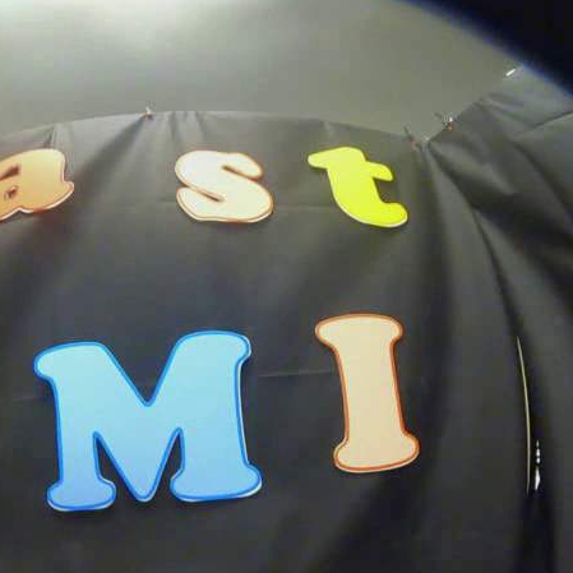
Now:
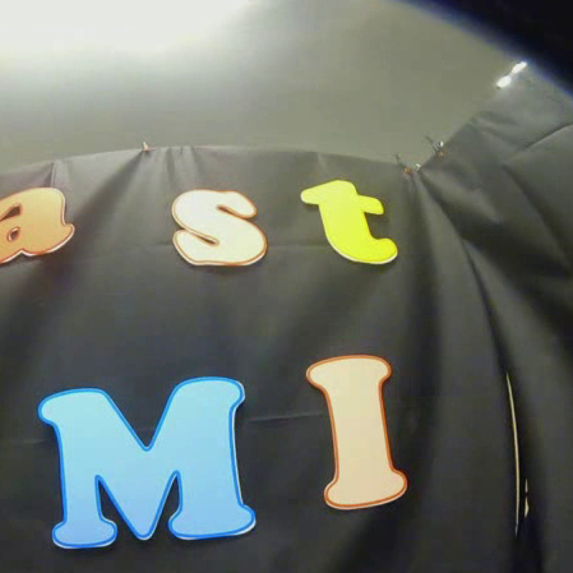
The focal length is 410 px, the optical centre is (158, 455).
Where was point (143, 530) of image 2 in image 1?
[143, 491]
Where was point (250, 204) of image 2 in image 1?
[256, 165]
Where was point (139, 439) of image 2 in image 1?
[140, 394]
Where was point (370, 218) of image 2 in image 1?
[379, 184]
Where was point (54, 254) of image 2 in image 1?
[52, 210]
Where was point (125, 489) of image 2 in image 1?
[125, 447]
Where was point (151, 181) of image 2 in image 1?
[153, 143]
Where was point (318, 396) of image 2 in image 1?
[327, 353]
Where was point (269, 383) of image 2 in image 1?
[277, 339]
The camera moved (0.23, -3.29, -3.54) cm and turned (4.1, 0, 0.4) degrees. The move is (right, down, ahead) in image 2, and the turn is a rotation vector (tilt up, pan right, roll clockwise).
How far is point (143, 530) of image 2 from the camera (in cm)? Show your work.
Match in image 1: (143, 491)
Lens distortion: too large to triangulate
Depth by eye ≈ 69.7 cm
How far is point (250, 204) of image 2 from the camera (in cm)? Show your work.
Match in image 1: (256, 165)
Lens distortion: too large to triangulate
Depth by eye ≈ 76.6 cm
